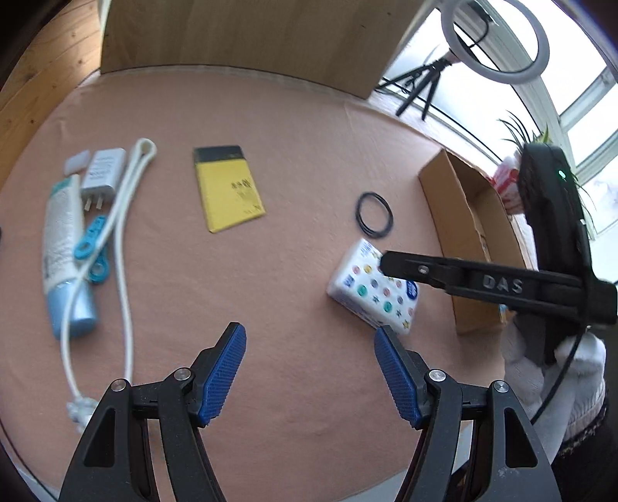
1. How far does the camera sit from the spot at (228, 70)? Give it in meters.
Approx. 0.299 m
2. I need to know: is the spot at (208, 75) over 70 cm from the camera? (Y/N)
N
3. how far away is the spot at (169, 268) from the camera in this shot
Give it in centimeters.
Approx. 16.4 cm
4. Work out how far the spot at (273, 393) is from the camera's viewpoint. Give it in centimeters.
Approx. 15.8 cm
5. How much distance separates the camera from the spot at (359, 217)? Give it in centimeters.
Approx. 25.6 cm
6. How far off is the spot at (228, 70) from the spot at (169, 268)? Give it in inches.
Approx. 14.5 in
